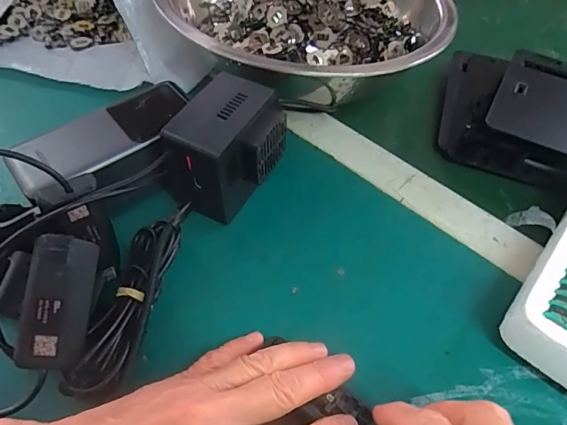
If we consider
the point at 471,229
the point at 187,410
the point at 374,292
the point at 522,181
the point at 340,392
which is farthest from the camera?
the point at 522,181

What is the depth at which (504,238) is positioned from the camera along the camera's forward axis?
1.025ft

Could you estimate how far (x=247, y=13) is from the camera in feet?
1.239

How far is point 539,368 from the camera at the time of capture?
240 mm

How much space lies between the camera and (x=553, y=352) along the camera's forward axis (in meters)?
0.227

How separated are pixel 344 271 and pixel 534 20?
1.486ft

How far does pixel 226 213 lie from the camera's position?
1.011ft

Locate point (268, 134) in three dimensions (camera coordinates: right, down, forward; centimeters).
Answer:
(-0.9, -5.0, 28.2)

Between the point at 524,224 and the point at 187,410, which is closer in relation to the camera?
the point at 187,410

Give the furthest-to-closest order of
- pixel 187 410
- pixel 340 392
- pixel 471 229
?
1. pixel 471 229
2. pixel 340 392
3. pixel 187 410

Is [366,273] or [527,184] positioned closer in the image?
[366,273]

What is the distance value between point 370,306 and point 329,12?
0.243 m

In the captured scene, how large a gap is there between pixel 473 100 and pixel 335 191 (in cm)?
17.4

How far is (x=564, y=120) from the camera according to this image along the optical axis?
0.350 m

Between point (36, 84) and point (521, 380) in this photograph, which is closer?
point (521, 380)

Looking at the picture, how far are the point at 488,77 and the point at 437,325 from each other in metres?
0.265

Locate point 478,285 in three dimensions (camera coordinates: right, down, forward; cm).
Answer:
(13.3, 5.0, 28.9)

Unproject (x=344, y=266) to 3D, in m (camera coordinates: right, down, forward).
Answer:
(0.042, 0.038, 0.297)

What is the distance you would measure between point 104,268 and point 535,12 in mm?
584

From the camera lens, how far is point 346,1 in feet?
1.438

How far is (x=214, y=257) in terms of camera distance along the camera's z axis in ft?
0.986

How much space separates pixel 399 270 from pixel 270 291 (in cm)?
9.2

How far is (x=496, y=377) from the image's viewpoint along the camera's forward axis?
25.0cm
